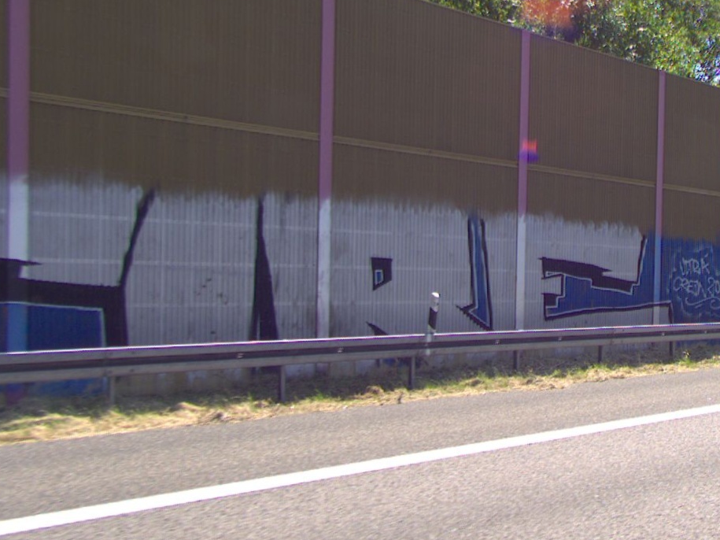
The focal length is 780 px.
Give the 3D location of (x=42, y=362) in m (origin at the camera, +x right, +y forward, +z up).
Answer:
(-3.16, 8.69, -0.91)

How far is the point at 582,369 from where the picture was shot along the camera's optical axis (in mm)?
12792

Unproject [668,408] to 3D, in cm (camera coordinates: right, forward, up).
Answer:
(368, 886, -159)

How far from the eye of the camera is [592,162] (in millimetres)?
15072

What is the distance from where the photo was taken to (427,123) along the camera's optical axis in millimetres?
13125

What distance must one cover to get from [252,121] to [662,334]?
7.88 metres

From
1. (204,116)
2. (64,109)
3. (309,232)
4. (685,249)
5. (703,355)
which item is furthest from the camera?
(685,249)

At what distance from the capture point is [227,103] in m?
11.5

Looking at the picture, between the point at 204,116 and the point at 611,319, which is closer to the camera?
the point at 204,116

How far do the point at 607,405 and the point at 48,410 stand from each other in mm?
6431

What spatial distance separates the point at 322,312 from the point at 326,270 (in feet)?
2.00

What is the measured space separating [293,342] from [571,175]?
7373 mm

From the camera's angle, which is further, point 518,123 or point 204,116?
point 518,123

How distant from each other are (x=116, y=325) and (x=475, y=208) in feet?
20.0

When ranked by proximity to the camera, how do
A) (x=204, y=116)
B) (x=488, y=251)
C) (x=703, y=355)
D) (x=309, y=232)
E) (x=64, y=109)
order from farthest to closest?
(x=703, y=355), (x=488, y=251), (x=309, y=232), (x=204, y=116), (x=64, y=109)

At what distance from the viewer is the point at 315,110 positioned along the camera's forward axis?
12124mm

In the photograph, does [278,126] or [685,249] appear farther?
[685,249]

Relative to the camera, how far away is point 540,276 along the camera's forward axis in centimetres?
1441

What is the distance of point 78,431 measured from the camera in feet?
27.2

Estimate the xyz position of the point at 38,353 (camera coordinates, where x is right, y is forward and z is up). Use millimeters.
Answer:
(-3160, 8599, -817)

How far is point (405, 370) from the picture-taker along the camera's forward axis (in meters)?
11.5

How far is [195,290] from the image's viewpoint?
1131cm

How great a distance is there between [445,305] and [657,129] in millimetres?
6607
